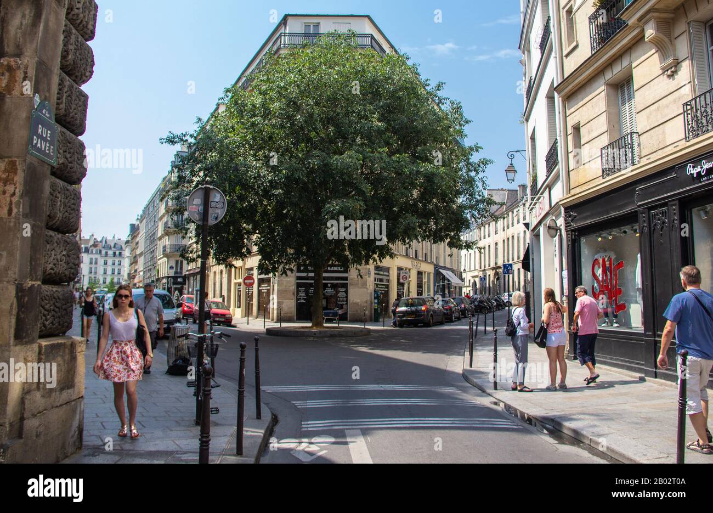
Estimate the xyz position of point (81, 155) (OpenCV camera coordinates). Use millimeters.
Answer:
(-2901, -1065, 5523)

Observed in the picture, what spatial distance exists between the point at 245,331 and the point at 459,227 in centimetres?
1083

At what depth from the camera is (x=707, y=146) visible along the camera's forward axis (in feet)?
28.8

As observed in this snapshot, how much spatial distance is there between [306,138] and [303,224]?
318 cm

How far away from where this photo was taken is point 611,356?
12.0 metres

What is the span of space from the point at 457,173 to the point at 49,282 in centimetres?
1812

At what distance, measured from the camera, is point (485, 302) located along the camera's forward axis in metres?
43.1

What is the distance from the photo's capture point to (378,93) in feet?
66.4

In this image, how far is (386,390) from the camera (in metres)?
9.34

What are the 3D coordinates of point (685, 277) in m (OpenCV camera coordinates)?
(3.74, 0.24, 5.96)

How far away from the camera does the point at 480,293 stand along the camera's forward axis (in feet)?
225

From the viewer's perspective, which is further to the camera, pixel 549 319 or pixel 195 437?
pixel 549 319

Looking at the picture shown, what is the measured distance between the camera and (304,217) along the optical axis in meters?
19.2

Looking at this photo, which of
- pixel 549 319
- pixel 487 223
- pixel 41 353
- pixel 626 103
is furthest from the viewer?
pixel 487 223

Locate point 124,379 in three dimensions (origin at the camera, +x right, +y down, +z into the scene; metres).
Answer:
(-2.59, 1.37, 5.86)

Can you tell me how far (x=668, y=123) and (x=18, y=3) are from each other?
10.5 meters

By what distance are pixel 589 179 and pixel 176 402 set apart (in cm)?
1072

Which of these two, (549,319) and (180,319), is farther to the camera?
(180,319)

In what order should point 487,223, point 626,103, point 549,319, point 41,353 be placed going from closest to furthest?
1. point 41,353
2. point 549,319
3. point 626,103
4. point 487,223

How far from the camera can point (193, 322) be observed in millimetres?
28672

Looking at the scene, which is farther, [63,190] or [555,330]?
[555,330]

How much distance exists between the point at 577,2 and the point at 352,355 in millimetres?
11136

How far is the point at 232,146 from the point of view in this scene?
63.5 feet
